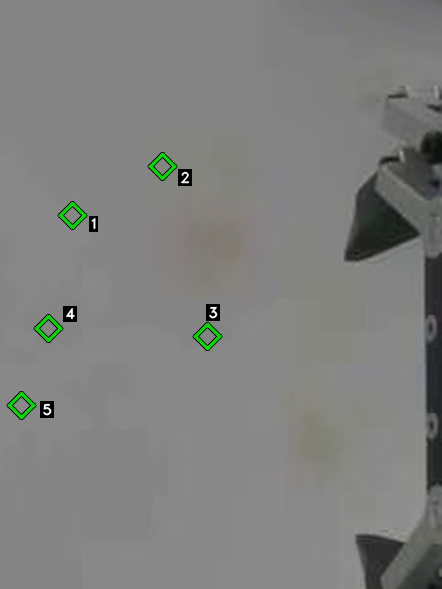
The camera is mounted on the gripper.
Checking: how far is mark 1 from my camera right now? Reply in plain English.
The range from the camera to mark 1 is 727 millimetres.
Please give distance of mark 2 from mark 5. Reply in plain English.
The distance of mark 2 from mark 5 is about 290 millimetres.
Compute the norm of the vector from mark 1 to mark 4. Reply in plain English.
The segment joining mark 1 and mark 4 has a length of 120 millimetres.
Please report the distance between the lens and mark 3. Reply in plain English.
Looking through the camera, mark 3 is about 714 millimetres away.
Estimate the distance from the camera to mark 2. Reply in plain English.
In camera coordinates, mark 2 has a depth of 747 millimetres.
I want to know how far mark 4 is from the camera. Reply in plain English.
The camera depth at mark 4 is 701 millimetres.
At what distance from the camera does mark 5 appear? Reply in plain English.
The range from the camera to mark 5 is 683 millimetres.
